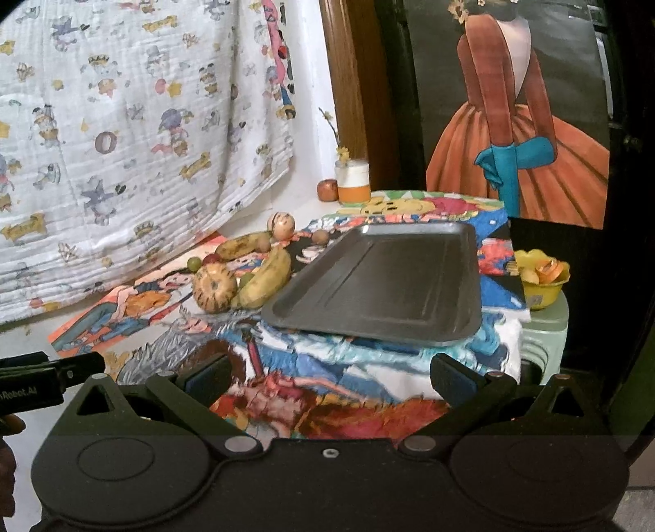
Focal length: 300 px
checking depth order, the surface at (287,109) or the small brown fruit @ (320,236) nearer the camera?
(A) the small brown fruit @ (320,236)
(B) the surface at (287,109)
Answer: (A) the small brown fruit @ (320,236)
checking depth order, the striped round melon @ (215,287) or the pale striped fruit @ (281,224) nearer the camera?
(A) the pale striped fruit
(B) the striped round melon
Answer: (B) the striped round melon
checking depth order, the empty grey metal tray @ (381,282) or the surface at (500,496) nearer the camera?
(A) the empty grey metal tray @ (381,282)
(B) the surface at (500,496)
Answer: (B) the surface at (500,496)
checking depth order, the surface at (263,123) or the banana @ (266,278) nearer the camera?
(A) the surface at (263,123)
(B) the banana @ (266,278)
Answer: (B) the banana @ (266,278)
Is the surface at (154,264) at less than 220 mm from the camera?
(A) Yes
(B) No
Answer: (B) No
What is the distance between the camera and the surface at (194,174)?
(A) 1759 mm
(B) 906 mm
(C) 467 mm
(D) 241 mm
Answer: (C) 467 mm
